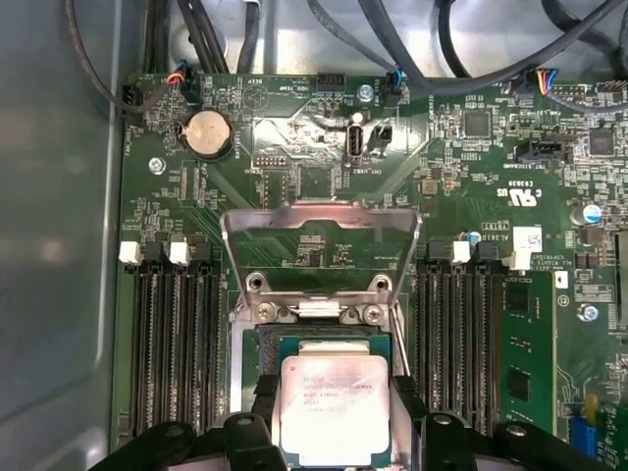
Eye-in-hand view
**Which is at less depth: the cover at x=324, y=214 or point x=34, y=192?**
Point x=34, y=192

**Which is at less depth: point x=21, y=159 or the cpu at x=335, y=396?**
Point x=21, y=159

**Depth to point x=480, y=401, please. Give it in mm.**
167 millimeters

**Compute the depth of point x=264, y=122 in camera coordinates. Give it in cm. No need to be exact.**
18 centimeters

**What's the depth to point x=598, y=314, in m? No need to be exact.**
0.17 meters

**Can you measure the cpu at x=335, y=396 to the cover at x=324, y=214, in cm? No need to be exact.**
8 centimeters

